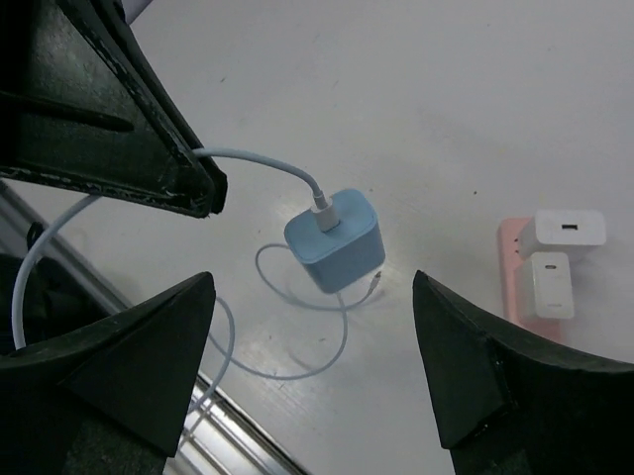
If the blue charger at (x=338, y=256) is struck on the side facing away from the white charger plug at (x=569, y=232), which way does it get knocked from the camera's view, left or right? Answer in JSON.
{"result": "right"}
A speaker who always confuses left and right asks for 'the left one' of the white charger plug and the blue charger in this picture. Which do they actually want, the white charger plug or the blue charger? Answer in JSON.
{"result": "the white charger plug"}
Which image direction, right or left, takes a centred tool away from the pink power strip? Answer in JSON.
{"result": "left"}
Rotate the picture 90 degrees anticlockwise: which edge, bottom or top, is the pink power strip now closer to? Answer in JSON.
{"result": "top"}
Consider two claims. First: the white charger plug is farther from the lens than the blue charger. Second: the blue charger is farther from the lens than the white charger plug. Which one is wrong, the first claim or the second claim? Answer in JSON.
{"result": "the second claim"}
